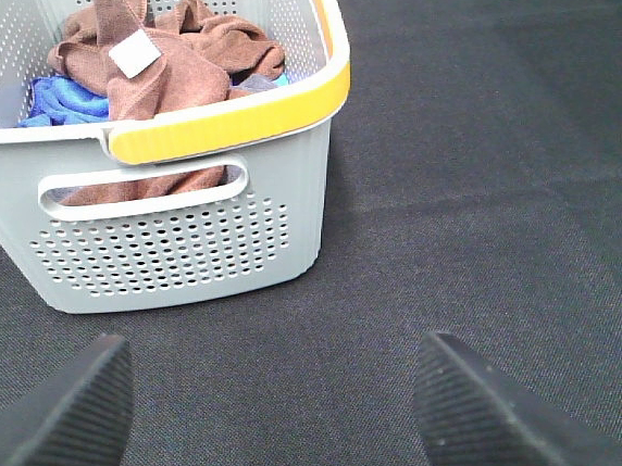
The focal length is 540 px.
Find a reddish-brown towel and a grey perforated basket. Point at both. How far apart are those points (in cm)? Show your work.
Reddish-brown towel: at (150, 60), depth: about 45.0 cm
Grey perforated basket: at (176, 238), depth: about 35.9 cm
Gap across the image: about 15.2 cm
Depth gap = 45.0 - 35.9 = 9.1 cm
Straight-line distance = sqrt(gap across the image^2 + depth gap^2) = sqrt(15.2^2 + 9.1^2) = 17.7 cm
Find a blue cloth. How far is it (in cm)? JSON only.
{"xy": [61, 101], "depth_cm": 48.0}
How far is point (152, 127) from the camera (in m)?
0.275
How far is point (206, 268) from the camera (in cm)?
39.2
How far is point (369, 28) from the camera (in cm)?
68.9
